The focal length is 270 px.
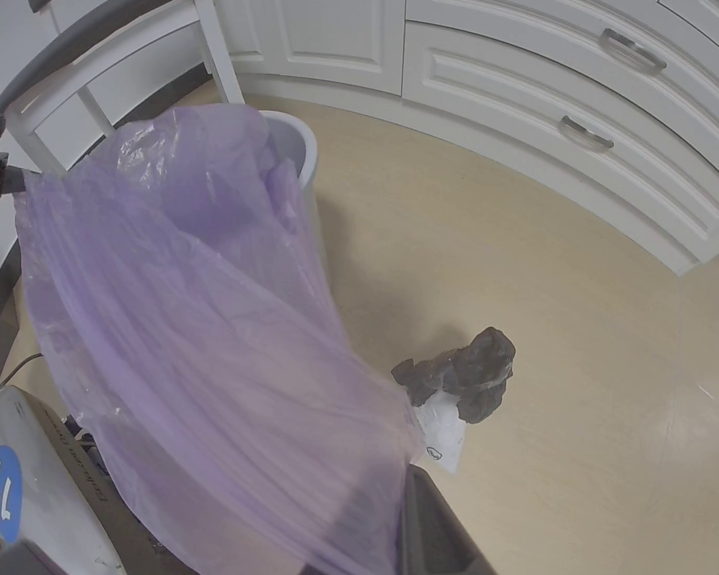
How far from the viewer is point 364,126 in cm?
66.6

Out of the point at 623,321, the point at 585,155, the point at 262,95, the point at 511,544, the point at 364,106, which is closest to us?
the point at 511,544

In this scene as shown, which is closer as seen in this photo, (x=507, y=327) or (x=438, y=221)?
(x=507, y=327)

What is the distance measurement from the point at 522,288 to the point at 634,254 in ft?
1.146

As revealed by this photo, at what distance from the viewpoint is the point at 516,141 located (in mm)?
498

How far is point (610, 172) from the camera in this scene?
1.283 ft

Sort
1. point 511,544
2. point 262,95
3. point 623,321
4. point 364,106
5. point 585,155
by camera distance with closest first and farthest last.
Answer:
point 511,544 → point 623,321 → point 585,155 → point 364,106 → point 262,95

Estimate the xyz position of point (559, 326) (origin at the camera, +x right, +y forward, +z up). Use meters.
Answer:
(0.327, 0.371, -0.055)

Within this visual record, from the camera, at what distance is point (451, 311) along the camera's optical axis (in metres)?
0.401

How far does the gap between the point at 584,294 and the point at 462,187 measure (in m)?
0.321

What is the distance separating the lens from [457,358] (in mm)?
245

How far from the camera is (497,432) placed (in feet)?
1.006

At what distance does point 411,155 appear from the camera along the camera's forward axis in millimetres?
592

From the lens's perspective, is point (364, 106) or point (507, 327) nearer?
point (507, 327)

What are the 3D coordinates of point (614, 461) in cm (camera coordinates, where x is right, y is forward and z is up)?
(39.2, 25.3, -25.8)

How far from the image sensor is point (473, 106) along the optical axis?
49.5 cm

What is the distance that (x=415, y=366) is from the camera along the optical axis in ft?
0.943

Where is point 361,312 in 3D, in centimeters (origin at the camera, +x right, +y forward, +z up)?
(0.3, 41.2, -3.8)

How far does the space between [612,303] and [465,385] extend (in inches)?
16.36

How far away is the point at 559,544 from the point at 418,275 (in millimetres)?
472

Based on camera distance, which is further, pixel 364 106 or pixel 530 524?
pixel 364 106

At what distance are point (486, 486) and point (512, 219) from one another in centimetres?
47.2

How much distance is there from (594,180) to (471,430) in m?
0.559
